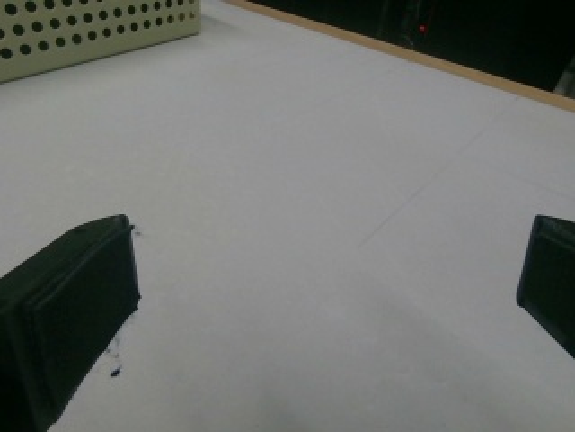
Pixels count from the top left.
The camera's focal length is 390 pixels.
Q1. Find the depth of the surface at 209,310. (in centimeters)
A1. About 17.0cm

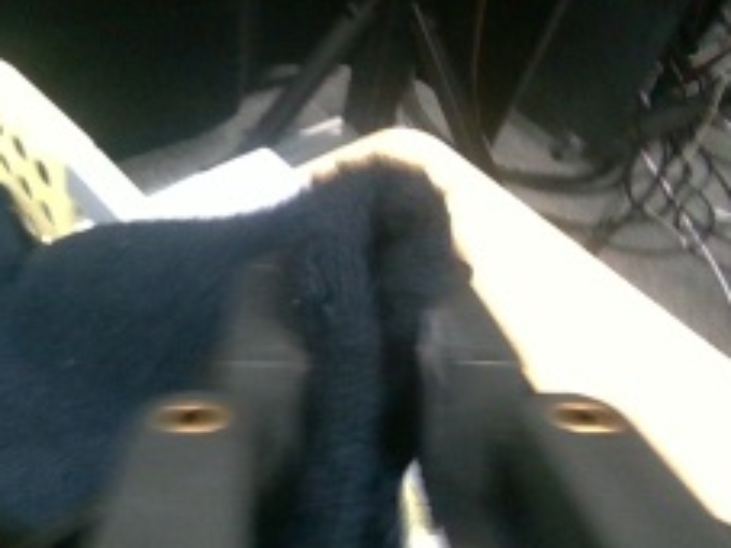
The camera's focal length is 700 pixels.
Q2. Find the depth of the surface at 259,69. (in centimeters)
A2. About 118.9cm

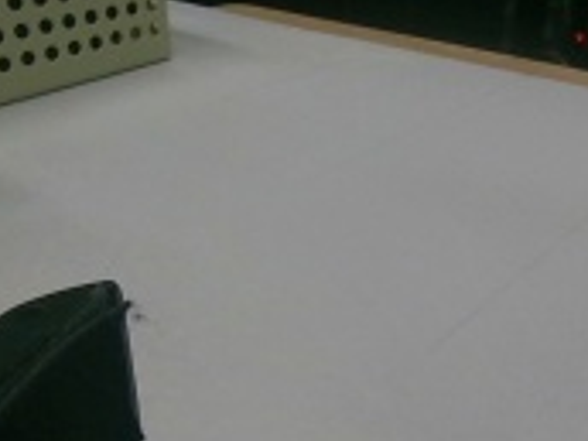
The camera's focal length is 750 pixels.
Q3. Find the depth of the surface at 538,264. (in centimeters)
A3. About 26.6cm

